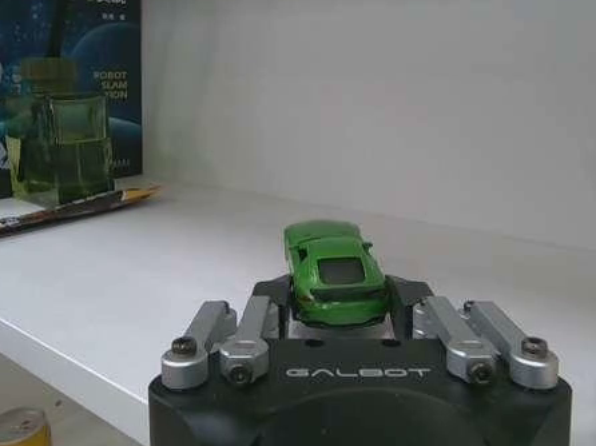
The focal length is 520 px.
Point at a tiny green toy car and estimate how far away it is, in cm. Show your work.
Location: (337, 277)
Endpoints: (292, 279), (378, 266)
Size in pixels = √((378 − 292)² + (279 − 266)²) = 87 px
Real size ≈ 3.6 cm
Depth = focal length × real size / size in pixels = 520 × 3.6 / 87 = 21.5 cm
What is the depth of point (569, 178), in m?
0.30
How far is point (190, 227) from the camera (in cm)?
35.4
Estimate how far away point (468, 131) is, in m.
0.33
